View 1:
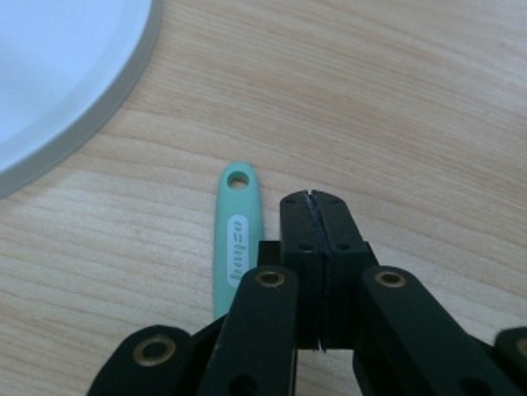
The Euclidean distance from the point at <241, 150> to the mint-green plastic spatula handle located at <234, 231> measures 4cm.
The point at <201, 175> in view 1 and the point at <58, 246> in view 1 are 6cm apart.
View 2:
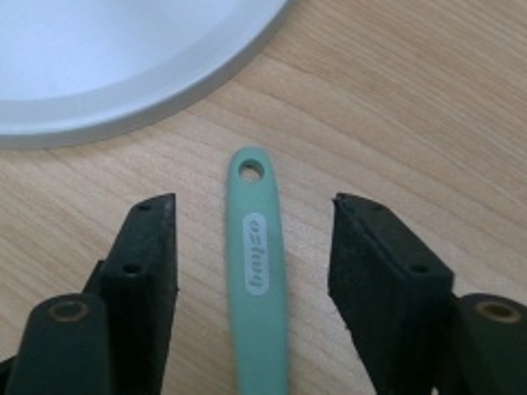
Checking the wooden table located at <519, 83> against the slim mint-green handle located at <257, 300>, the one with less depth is the slim mint-green handle.
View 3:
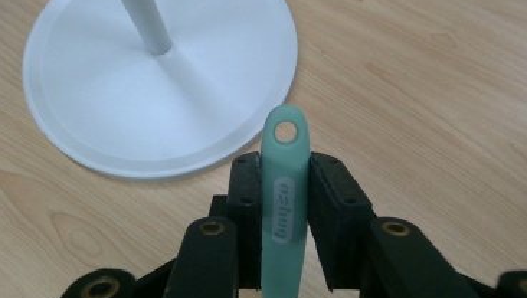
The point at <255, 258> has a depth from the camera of 8cm.
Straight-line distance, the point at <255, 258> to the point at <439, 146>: 19cm.
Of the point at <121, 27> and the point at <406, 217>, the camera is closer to the point at <406, 217>.
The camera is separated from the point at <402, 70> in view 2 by 17cm.
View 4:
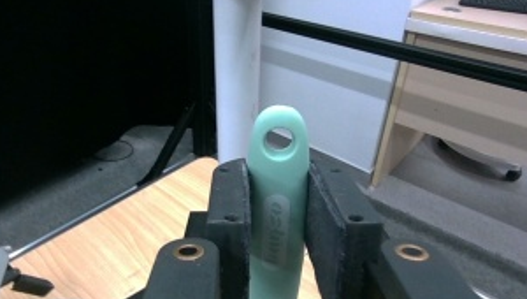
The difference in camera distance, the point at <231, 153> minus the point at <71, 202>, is -140cm.
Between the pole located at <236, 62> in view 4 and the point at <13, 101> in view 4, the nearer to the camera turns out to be the pole located at <236, 62> in view 4.
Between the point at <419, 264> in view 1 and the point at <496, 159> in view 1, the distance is 6cm.
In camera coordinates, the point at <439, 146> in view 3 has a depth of 22cm.
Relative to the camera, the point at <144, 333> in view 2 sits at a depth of 7cm.
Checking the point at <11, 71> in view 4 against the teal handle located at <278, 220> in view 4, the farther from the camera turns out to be the point at <11, 71> in view 4.
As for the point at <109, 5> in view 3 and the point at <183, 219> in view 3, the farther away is the point at <109, 5> in view 3.
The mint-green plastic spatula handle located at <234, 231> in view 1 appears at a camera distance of 12cm.
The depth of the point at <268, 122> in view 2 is 16cm.
